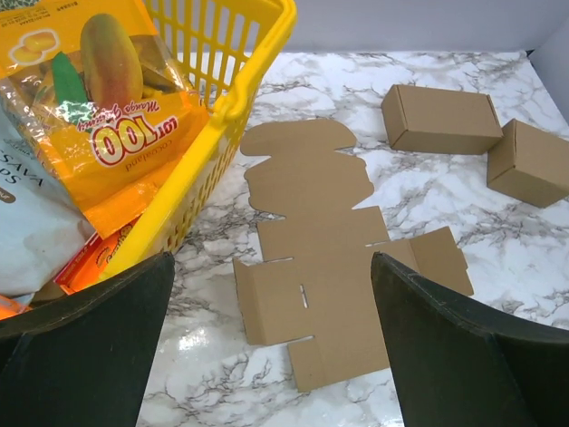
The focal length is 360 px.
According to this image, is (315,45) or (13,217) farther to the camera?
(315,45)

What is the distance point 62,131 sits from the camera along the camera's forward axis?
24.8 cm

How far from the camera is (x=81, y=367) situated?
0.08 metres

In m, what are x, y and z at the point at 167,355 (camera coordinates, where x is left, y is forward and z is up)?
(0.134, 0.401, -0.162)

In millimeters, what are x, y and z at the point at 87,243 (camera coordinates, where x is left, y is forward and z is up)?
(163, 292, -25)

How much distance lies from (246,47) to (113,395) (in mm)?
608

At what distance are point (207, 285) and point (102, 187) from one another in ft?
0.69

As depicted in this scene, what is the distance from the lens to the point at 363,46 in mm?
664

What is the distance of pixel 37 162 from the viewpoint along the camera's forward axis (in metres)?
0.30

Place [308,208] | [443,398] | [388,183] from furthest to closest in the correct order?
[388,183] > [308,208] > [443,398]

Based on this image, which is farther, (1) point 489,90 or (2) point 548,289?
(1) point 489,90

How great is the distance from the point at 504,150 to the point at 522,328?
610mm

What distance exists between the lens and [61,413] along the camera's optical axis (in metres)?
0.08

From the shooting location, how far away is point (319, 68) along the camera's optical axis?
0.63 metres

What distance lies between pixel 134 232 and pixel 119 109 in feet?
0.35

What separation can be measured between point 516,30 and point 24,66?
0.85m

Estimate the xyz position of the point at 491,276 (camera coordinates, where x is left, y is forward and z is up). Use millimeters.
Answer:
(-312, 528, -94)

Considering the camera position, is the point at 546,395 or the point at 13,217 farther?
the point at 13,217

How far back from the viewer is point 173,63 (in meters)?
0.31

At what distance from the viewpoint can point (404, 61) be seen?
68.2cm

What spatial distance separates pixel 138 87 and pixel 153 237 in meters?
0.13

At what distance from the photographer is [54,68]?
259 mm

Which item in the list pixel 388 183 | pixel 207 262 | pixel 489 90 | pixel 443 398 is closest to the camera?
pixel 443 398
